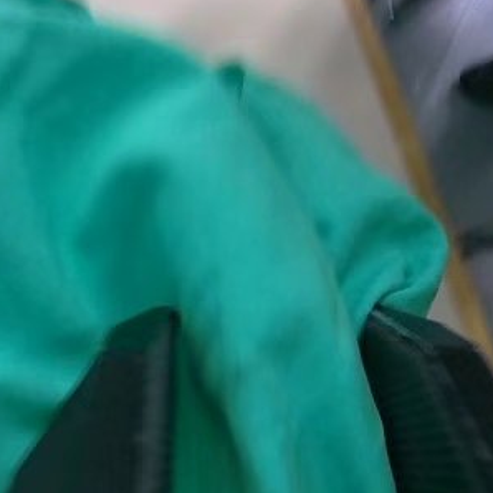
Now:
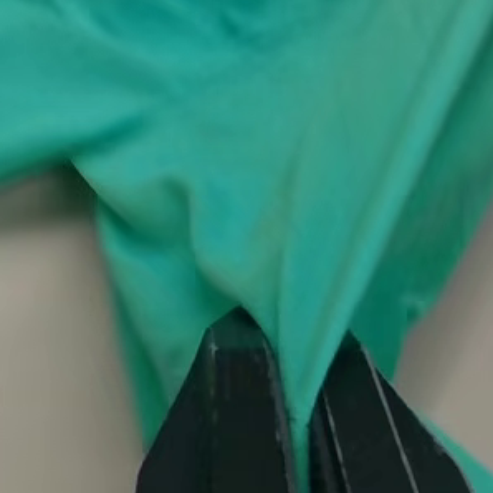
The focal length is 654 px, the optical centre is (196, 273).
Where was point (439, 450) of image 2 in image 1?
on the gripper
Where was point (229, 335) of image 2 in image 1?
on the gripper
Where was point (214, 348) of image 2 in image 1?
on the gripper
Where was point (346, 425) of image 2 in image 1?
on the gripper
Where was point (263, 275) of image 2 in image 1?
moved
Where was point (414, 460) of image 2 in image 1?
on the gripper
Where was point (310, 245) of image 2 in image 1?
moved
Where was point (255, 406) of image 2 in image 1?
on the gripper
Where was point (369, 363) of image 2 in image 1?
on the gripper
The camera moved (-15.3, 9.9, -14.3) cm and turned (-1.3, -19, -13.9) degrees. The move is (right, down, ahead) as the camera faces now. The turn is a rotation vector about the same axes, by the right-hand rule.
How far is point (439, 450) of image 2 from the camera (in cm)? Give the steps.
Same point in image 1: it moves with the camera, so can't triangulate
Estimated depth ≈ 6.6 cm
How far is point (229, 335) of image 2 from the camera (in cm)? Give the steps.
Same point in image 1: it moves with the camera, so can't triangulate
Estimated depth ≈ 7.6 cm
